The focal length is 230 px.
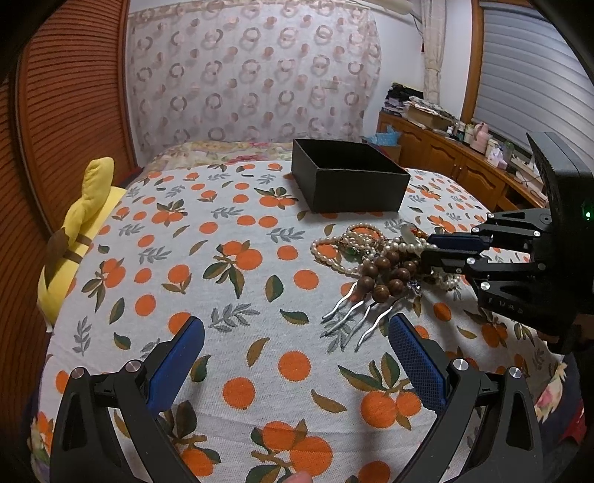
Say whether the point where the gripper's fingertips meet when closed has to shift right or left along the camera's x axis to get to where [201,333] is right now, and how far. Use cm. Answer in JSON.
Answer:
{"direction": "left", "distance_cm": 4.9}

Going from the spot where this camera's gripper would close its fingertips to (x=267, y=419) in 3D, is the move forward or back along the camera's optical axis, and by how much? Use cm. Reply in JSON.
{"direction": "back", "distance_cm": 2.3}

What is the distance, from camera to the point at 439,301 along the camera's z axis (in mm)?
182

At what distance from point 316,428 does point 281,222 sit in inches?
7.91

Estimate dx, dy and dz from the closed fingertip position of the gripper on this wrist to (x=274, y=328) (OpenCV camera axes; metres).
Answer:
(-0.015, 0.019, 0.025)

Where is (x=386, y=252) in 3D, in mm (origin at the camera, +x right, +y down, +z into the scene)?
(78, 0, 190)

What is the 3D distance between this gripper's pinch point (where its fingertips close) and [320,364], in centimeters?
4.3

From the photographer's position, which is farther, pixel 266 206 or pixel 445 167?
pixel 445 167

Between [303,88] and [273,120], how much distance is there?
0.42 metres

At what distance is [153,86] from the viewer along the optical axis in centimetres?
129.8

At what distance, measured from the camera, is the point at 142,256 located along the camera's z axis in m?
0.19

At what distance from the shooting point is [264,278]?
0.622 ft

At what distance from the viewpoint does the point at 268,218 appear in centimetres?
25.3

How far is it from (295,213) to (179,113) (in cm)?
204.4

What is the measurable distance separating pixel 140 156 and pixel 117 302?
2277 millimetres

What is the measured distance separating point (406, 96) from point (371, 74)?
0.40m

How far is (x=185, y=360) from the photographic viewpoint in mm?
85

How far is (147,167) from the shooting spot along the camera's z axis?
94.8 cm

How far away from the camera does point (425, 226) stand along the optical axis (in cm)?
27.2

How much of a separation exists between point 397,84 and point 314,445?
8.296 ft

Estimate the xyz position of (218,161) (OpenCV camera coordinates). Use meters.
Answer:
(-0.417, -0.487, 1.102)

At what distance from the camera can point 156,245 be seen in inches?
8.15

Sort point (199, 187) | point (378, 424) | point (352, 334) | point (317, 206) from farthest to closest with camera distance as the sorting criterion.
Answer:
1. point (199, 187)
2. point (317, 206)
3. point (352, 334)
4. point (378, 424)

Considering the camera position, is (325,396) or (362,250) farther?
(362,250)

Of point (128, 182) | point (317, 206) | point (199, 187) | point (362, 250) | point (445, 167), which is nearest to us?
point (362, 250)

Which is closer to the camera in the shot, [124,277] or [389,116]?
[124,277]

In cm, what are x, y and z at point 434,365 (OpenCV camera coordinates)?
(5.2, 4.2, 6.7)
